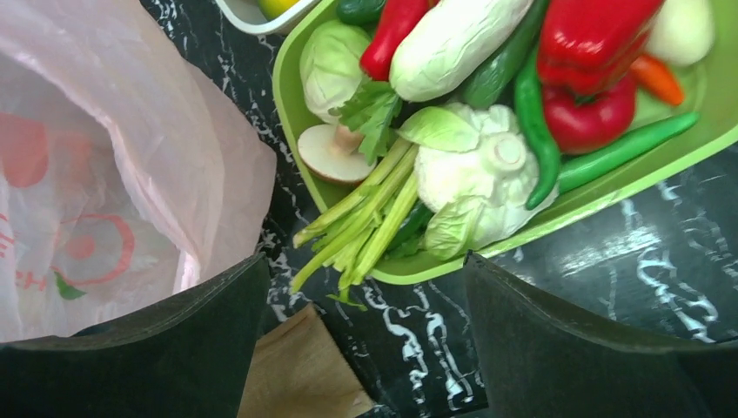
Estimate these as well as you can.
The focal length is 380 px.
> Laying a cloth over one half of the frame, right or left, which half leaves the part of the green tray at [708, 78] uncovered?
left
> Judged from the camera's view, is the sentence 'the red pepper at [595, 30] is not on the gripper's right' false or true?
false
